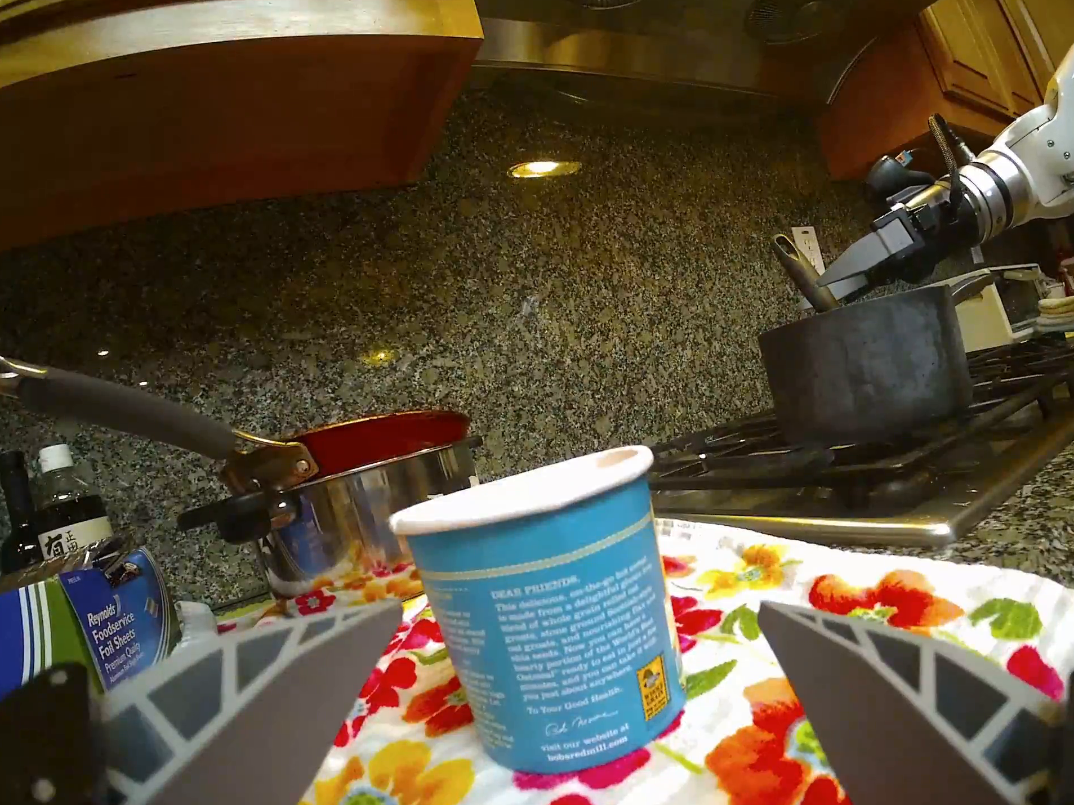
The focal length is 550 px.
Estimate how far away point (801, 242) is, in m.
1.05
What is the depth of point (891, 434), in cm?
38.8
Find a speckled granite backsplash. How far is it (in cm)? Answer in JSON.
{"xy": [591, 309], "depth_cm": 81.6}
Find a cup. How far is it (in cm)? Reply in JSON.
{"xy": [540, 569], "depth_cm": 14.3}
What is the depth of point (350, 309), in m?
0.66
